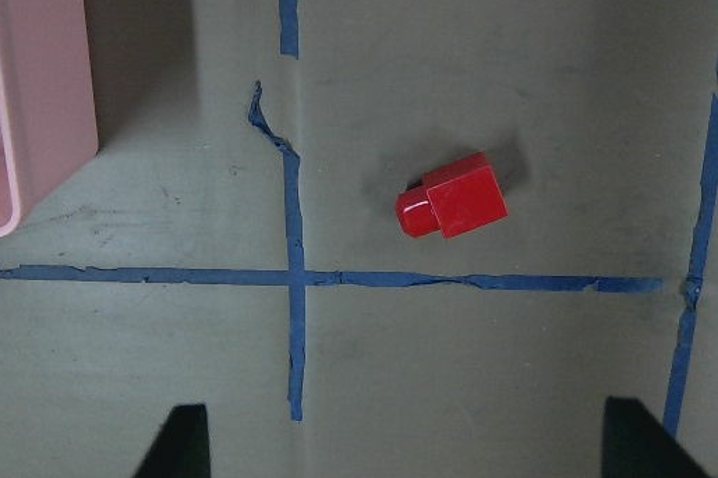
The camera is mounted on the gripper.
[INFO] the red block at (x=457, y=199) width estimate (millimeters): 37
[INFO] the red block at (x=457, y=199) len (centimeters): 6
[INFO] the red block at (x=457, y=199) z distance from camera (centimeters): 35
